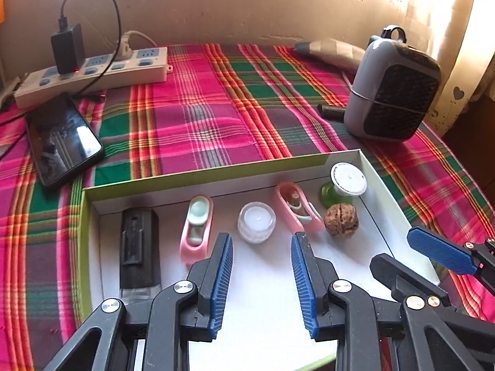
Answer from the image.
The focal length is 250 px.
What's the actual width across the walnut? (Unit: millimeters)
27 mm
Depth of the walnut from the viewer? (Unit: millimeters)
Approximately 180 mm.
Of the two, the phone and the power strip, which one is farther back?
I'd go with the power strip.
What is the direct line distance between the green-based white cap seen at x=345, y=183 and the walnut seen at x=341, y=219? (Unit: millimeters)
Roughly 32 mm in a straight line.
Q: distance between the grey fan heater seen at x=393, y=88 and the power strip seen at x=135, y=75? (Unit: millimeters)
roughly 320 mm
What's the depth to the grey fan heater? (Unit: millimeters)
233 mm or so.
